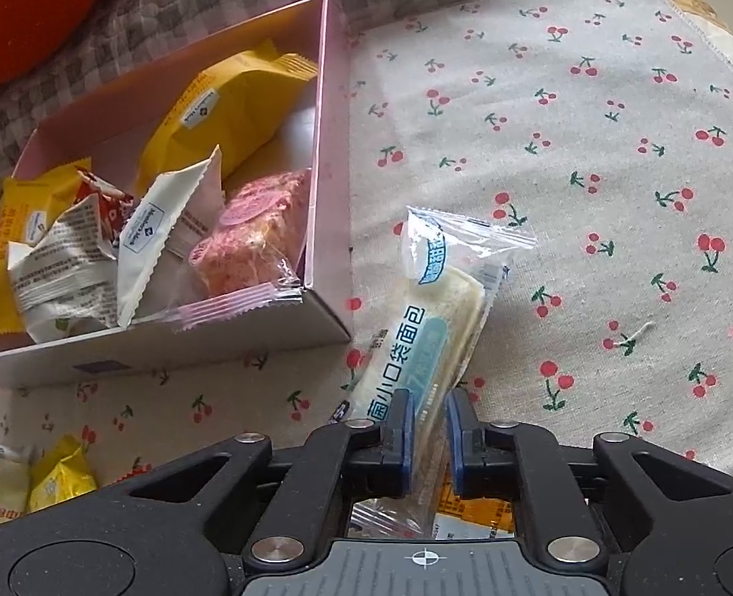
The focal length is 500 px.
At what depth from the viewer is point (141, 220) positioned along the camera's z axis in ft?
0.626

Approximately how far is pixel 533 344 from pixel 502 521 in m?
0.067

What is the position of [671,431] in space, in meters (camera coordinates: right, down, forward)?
(0.105, 0.048, 0.149)

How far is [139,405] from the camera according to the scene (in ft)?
0.736

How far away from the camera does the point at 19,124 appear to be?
0.330m

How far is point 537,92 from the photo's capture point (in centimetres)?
23.2

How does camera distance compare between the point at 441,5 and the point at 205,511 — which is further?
the point at 441,5

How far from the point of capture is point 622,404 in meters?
0.159

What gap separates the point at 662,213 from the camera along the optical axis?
0.604 feet

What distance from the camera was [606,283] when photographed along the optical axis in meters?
0.179

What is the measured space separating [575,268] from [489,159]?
0.226 ft

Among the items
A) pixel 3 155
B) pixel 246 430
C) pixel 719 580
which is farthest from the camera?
pixel 3 155

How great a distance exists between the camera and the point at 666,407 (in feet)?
0.502

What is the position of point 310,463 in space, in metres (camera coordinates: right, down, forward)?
(-0.010, 0.029, 0.084)

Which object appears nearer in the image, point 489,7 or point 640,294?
point 640,294

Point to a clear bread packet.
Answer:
(433, 314)

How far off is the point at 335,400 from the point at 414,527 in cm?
6.1

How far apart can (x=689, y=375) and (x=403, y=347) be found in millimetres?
108

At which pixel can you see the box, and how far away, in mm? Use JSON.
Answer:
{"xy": [318, 138], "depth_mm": 197}

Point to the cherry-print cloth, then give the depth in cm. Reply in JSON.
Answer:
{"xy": [663, 151], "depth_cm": 19.5}
